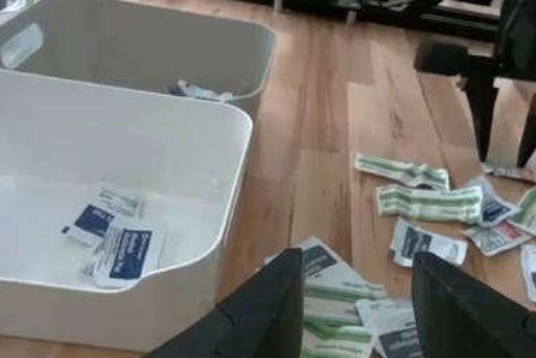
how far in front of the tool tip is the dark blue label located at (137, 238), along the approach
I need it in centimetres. 16.6 centimetres.
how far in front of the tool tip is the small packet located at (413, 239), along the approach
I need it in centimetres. 21.2 centimetres.
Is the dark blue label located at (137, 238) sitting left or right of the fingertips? Left.
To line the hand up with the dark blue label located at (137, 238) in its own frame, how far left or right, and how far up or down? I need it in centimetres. Left by 12.8 centimetres, then down by 6.6 centimetres.
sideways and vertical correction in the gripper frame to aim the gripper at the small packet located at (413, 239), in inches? Right by 2.2 inches, then down by 3.5 inches.
